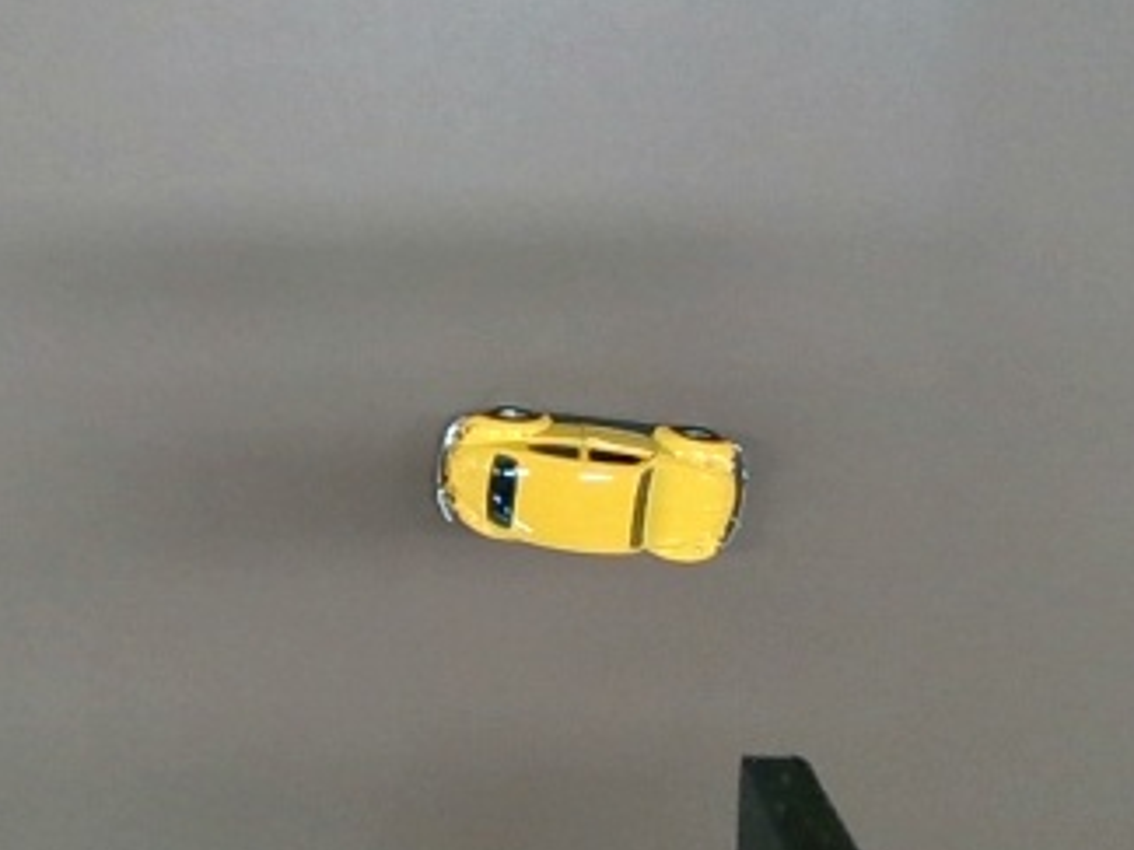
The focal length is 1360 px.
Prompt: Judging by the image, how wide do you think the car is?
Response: About 47mm.

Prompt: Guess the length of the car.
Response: About 110mm.

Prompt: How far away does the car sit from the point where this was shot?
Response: About 474mm.

